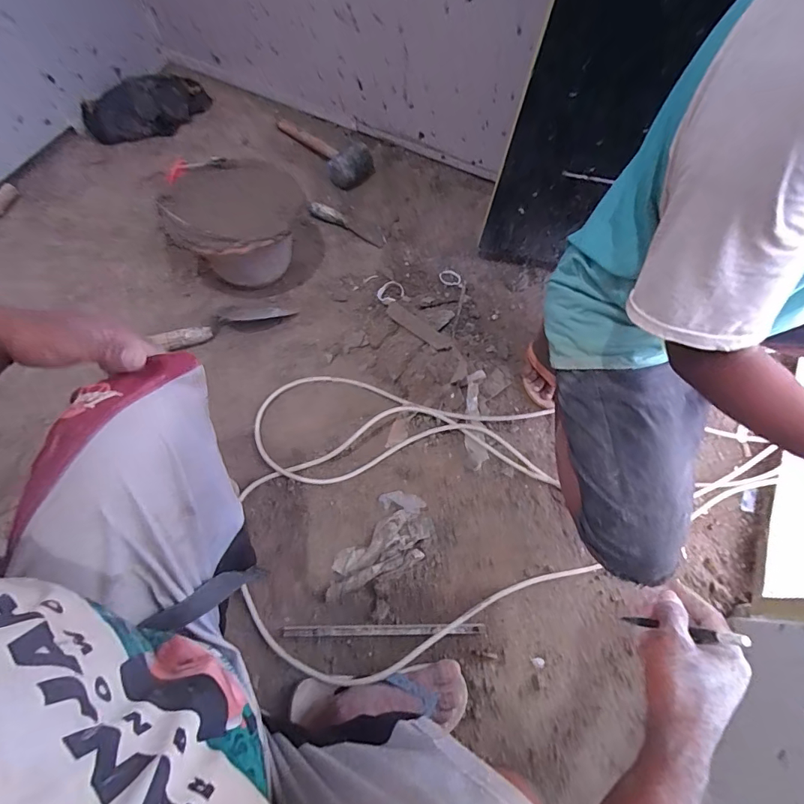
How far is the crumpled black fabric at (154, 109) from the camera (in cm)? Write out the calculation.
Endpoints: (82, 117), (212, 98)
Physical size ≈ 32.5 cm
Apparent size = √((212 - 82)² + (117 - 98)²) = 131 px
Focal length ≈ 440 px
Distance from the camera = focal length · physical size / apparent size = 440 · 32.5 / 131 = 109.2 cm
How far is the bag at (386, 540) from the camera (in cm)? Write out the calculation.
Endpoints: (412, 494), (331, 602)
Physical size ≈ 22.6 cm
Apparent size = √((412 - 331)² + (602 - 494)²) = 135 px
Distance from the camera = focal length · physical size / apparent size = 440 · 22.6 / 135 = 73.7 cm
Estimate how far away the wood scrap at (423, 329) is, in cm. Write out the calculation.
Endpoints: (388, 305), (450, 348)
Physical size ≈ 15.6 cm
Apparent size = √((450 - 388)² + (348 - 305)²) = 75 px
Distance from the camera = focal length · physical size / apparent size = 440 · 15.6 / 75 = 91.5 cm
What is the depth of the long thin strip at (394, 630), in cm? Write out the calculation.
Endpoints: (280, 633), (484, 629)
Physical size ≈ 32.7 cm
Apparent size = √((484 - 280)² + (633 - 629)²) = 204 px
Distance from the camera = focal length · physical size / apparent size = 440 · 32.7 / 204 = 70.5 cm
